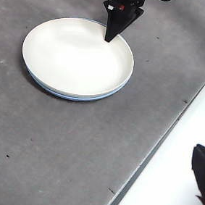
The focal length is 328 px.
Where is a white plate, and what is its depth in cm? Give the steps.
Position in the image: (74, 58)
Opposite edges: (23, 59), (134, 59)
Span in the image = 134 - 23 = 111 px
Real span: about 20.2 cm
Distance from the camera = focal length * real span / span in the image = 328 * 20.2 / 111 = 59.7 cm
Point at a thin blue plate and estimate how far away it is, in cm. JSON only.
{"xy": [74, 99], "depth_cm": 55.7}
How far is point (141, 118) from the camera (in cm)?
55.3
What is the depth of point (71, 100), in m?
0.562
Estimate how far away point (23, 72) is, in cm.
59.2
